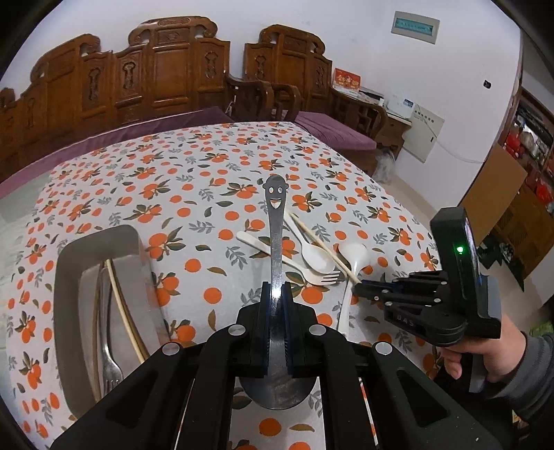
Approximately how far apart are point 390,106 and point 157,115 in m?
1.763

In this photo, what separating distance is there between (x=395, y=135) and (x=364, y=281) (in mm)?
1651

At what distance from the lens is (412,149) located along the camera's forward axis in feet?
4.654

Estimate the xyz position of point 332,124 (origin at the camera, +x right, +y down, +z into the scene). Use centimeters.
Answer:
(33.7, -67.0, 113.5)

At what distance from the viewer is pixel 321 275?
0.267 meters

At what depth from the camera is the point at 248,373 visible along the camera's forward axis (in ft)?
0.217

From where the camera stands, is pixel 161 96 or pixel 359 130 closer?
pixel 161 96

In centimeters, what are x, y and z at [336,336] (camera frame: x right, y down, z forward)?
(2.3, 3.9, 7.4)

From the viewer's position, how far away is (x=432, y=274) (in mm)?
197

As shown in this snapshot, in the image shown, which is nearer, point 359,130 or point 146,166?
point 146,166

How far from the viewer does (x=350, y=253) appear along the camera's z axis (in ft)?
0.941

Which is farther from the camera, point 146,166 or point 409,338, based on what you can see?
point 146,166

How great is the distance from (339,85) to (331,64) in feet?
0.621

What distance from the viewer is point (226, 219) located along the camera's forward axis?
0.314 m

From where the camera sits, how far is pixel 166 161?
0.404m

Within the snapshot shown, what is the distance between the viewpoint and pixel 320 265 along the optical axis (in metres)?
0.281

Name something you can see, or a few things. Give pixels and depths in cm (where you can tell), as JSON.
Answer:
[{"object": "metal fork", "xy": [107, 346]}, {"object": "metal spoon", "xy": [275, 222], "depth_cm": 13.8}, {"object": "grey metal tray", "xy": [104, 239], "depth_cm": 19.8}]

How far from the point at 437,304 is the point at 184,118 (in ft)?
3.881
